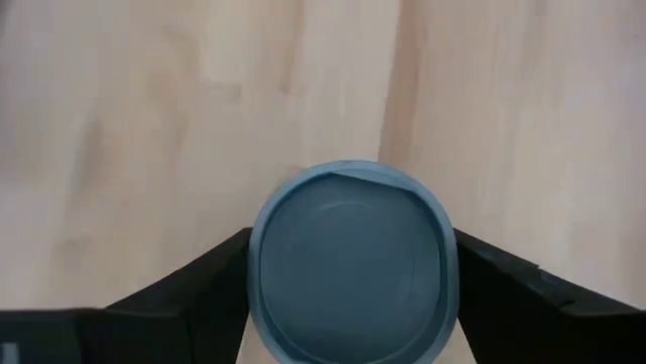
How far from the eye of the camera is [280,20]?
0.517ft

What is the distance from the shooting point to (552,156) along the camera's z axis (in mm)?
152

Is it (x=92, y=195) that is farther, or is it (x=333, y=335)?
(x=92, y=195)

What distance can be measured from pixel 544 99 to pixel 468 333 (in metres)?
0.124

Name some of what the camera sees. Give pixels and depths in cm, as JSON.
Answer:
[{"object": "held can", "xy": [350, 265], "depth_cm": 9.8}]

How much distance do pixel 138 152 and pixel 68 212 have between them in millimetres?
41

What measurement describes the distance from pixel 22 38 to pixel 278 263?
0.555 ft

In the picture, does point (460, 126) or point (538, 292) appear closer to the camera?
point (538, 292)

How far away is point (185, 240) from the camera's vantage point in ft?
0.480

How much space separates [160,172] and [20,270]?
0.074 meters

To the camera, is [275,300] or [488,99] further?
[488,99]

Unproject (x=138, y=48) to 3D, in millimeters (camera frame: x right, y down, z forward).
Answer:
(-87, -65, 155)

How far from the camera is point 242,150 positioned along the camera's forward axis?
151 mm

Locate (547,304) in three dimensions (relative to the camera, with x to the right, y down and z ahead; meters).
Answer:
(0.042, 0.022, 0.061)

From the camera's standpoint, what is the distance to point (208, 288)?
6.8 cm

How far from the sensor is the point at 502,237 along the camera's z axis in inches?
5.83

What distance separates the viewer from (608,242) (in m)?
0.148

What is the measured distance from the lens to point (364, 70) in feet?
0.510
